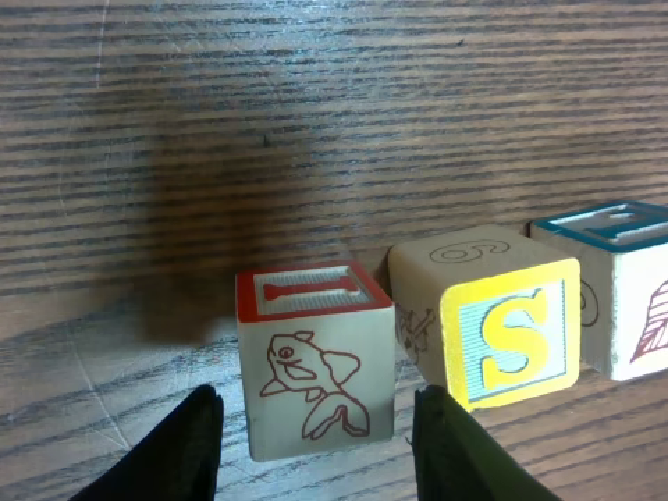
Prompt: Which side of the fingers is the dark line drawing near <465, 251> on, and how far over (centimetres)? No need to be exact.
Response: right 3cm

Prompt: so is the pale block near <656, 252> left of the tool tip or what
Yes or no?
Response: no

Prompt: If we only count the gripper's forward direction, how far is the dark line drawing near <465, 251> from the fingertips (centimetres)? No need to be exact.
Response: ~2cm

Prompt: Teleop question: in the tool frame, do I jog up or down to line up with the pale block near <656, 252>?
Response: up

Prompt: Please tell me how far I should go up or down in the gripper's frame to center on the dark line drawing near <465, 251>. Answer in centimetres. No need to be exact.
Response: up 3cm

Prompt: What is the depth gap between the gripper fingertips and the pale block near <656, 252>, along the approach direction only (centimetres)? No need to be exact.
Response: ~1cm

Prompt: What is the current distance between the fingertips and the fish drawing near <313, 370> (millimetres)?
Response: ~16mm

